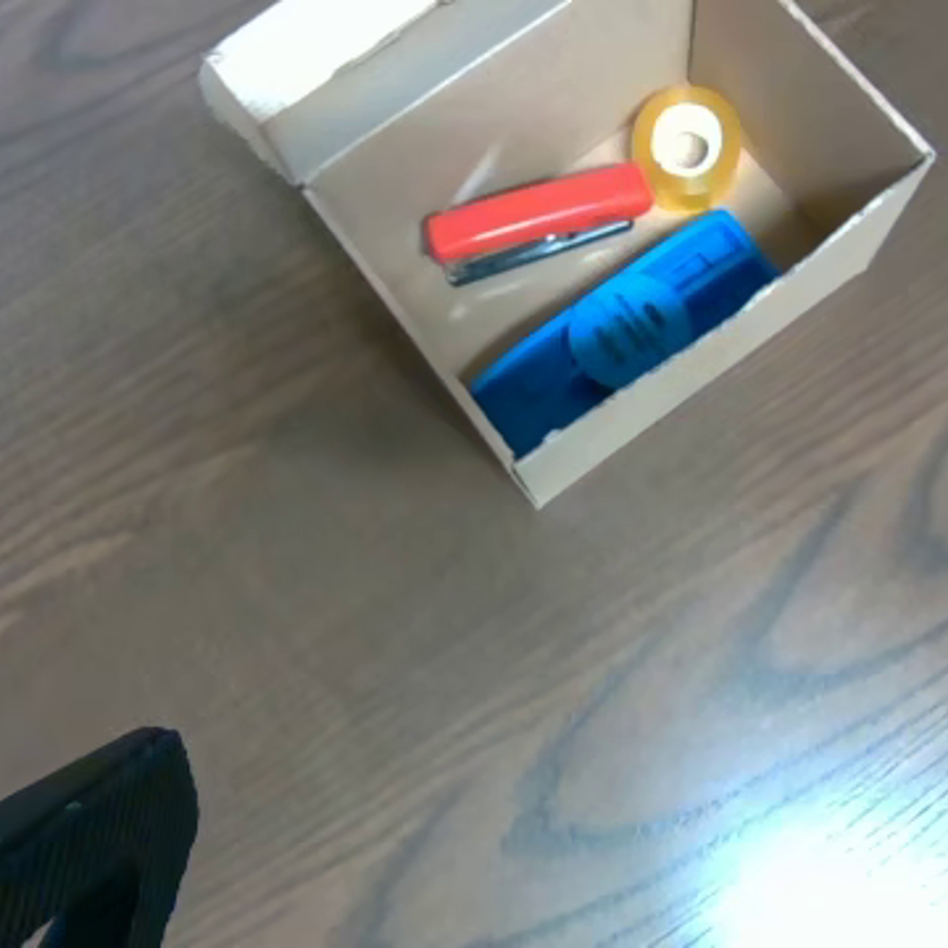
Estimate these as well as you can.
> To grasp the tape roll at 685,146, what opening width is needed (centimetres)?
Somewhere near 5.0 cm.
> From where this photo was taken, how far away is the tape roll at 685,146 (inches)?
Its depth is about 15.9 in.
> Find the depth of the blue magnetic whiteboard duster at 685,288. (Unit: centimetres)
The camera is 37.6 cm from the blue magnetic whiteboard duster at 685,288.
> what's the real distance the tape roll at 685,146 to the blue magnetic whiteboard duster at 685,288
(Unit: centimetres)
Estimated: 7.9 cm.
